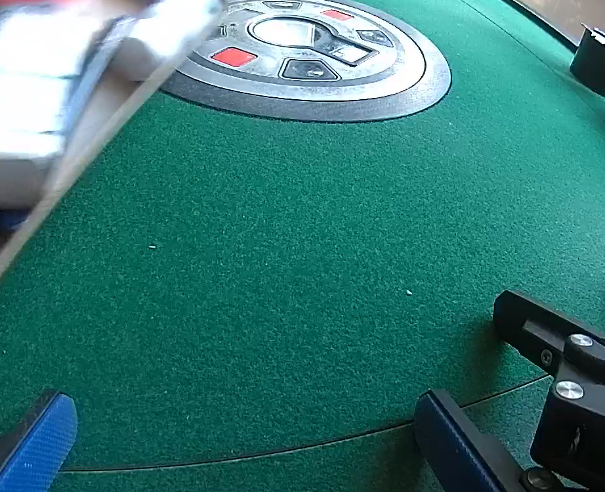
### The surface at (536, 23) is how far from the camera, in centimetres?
Around 43.6 cm.

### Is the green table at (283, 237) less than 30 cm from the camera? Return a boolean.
true

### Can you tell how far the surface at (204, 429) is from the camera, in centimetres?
10.6 cm from the camera.

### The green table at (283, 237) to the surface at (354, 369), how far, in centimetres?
Around 5.6 cm, point to point.

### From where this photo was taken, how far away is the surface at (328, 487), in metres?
I'd say 0.099 m.

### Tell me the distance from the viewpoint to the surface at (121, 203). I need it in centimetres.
Close to 15.4 cm.

